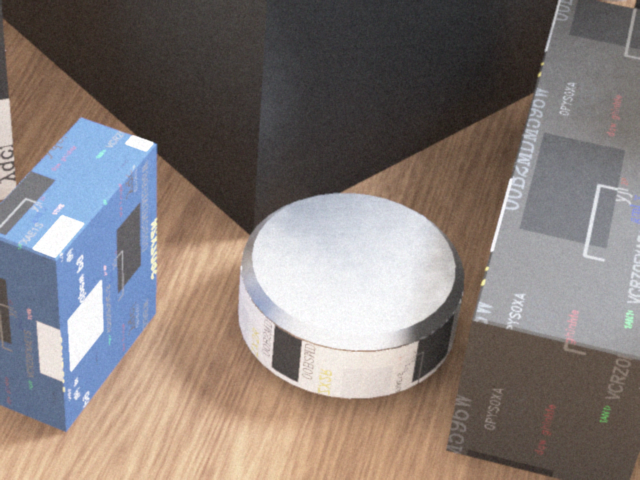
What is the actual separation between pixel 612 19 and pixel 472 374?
19.6 cm

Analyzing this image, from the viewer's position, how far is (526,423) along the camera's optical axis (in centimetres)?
54.7

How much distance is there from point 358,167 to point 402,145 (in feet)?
0.09

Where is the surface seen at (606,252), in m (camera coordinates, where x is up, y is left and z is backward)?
(-0.004, -0.101, -0.550)

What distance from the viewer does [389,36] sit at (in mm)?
628

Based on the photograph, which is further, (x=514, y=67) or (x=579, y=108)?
(x=514, y=67)

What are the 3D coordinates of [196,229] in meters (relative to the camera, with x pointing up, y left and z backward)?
(0.004, 0.051, -0.646)

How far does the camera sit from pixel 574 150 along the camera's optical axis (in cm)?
59.0

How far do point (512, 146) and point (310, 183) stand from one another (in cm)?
10.6

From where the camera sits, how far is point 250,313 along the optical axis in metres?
0.58

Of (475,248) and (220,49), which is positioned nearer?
(220,49)

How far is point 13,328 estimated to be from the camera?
53.6 cm

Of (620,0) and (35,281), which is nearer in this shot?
(35,281)

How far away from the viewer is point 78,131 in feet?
1.81

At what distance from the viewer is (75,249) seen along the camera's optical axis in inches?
20.26

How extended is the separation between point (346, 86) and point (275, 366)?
12.2 cm

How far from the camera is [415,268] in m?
0.59
